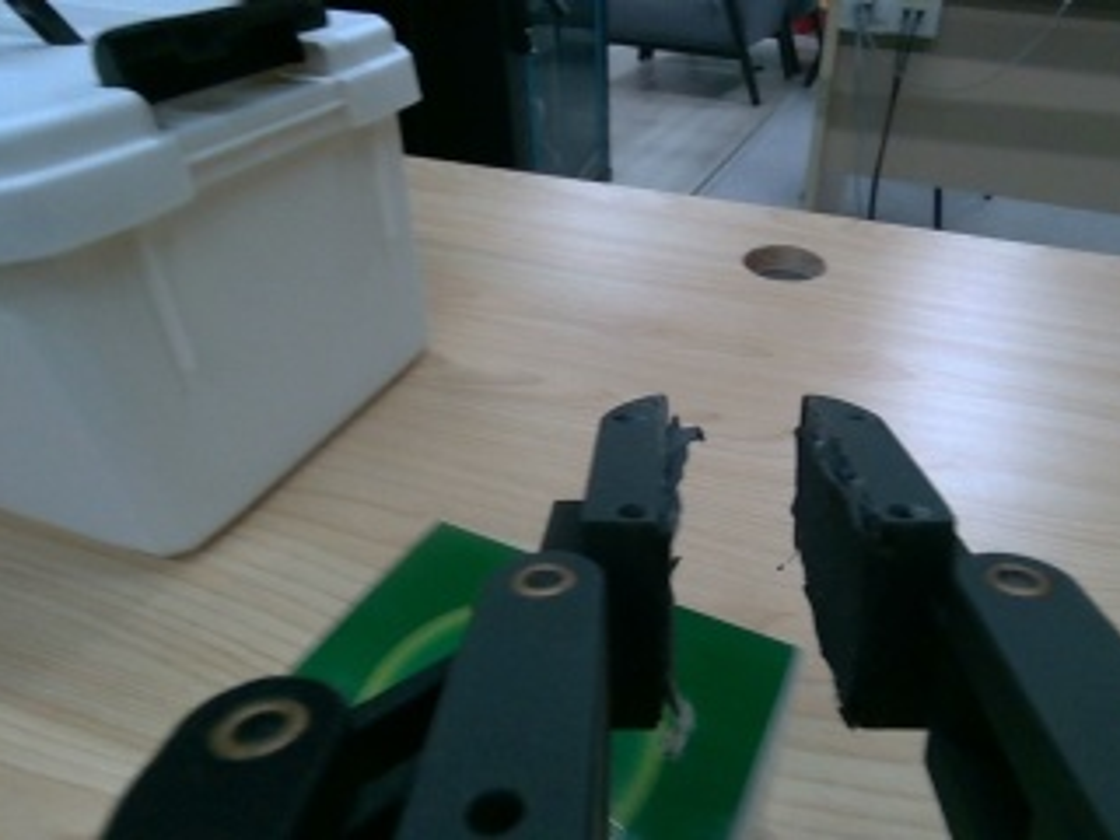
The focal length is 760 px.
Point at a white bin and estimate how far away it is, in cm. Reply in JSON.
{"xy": [176, 281], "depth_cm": 21.7}
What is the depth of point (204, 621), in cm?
23.8
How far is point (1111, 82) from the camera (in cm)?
130.6
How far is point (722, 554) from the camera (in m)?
0.266
